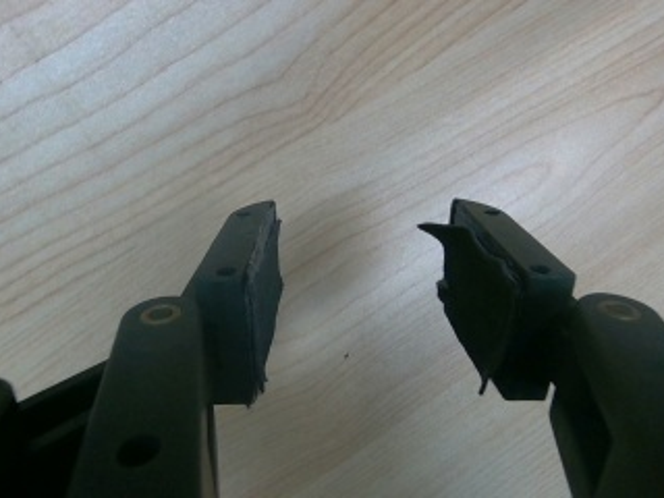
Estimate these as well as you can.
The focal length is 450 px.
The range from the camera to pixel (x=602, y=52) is 14.3 centimetres.
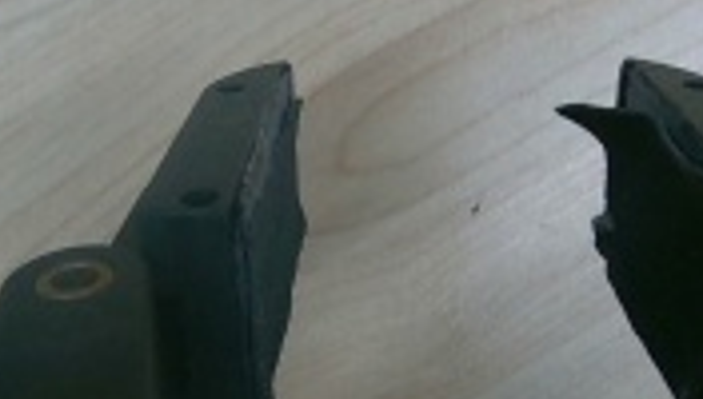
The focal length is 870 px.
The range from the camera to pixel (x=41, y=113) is 14.1 centimetres.
